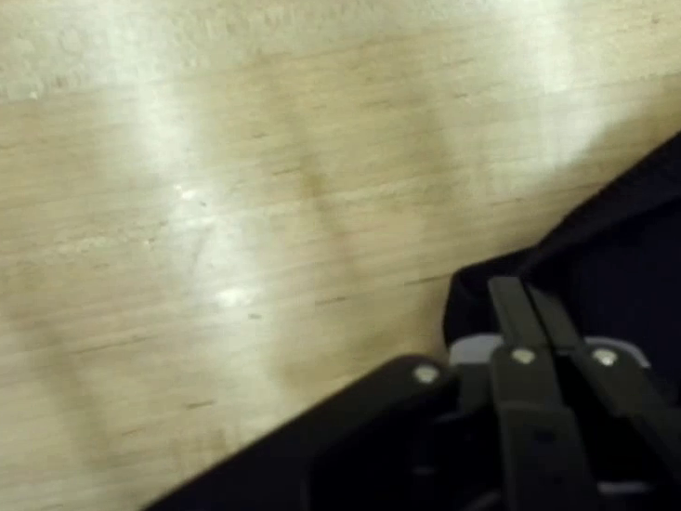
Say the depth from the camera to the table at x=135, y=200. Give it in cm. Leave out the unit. 20.2
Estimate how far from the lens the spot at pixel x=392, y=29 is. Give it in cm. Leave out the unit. 19.4
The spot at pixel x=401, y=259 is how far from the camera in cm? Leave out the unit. 20.3
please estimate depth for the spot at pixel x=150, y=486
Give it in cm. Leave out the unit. 21.3
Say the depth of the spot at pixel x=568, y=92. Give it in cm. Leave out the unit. 19.5
